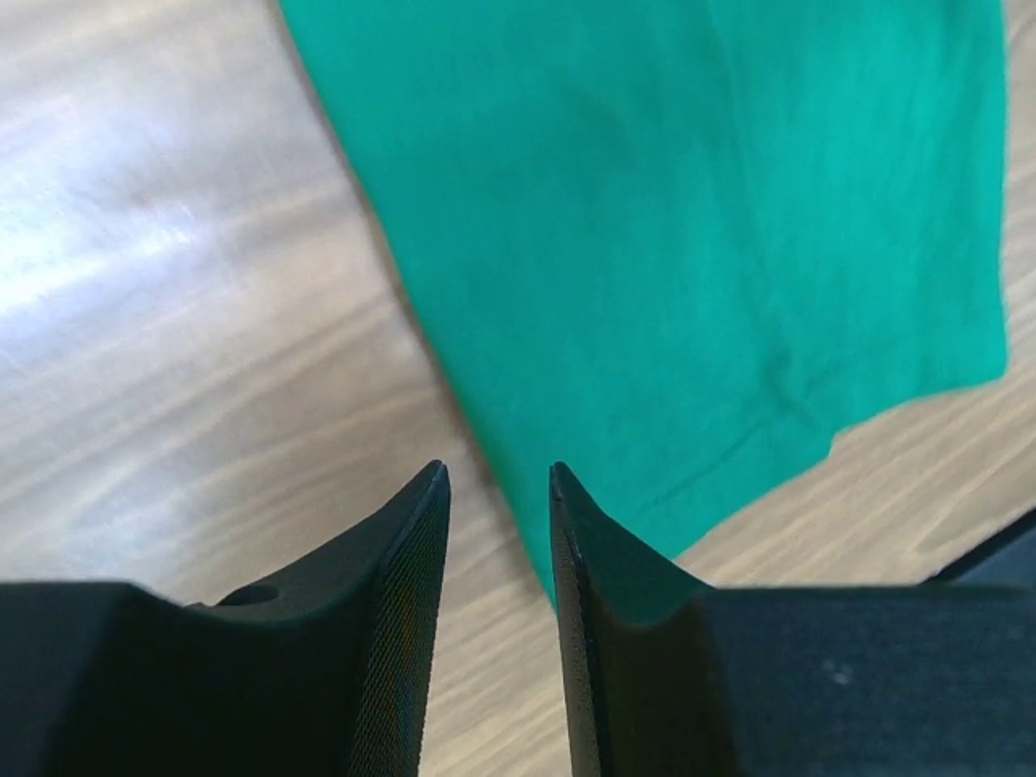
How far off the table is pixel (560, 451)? 0.0 centimeters
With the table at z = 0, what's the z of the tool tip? 3.4 centimeters
